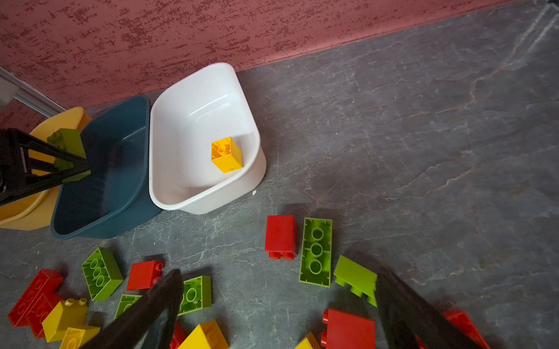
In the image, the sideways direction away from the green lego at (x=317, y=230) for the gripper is left.
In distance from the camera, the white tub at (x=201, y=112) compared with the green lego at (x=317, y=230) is farther.
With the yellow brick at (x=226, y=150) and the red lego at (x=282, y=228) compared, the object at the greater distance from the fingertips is the yellow brick.
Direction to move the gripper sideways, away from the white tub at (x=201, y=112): right.
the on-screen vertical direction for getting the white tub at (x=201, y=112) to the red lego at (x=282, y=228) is down
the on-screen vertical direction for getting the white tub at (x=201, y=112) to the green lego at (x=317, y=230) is down
